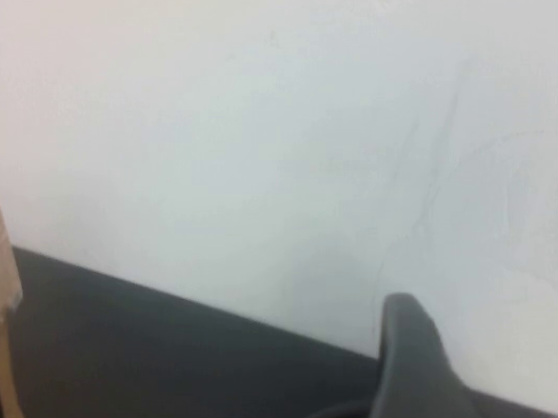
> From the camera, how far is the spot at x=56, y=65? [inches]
14.5
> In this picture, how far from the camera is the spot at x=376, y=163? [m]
0.312
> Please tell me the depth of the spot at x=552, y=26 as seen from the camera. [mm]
256
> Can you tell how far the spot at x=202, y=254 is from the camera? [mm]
385
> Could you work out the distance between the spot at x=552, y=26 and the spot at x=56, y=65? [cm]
26.2
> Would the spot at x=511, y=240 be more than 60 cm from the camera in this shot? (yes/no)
No
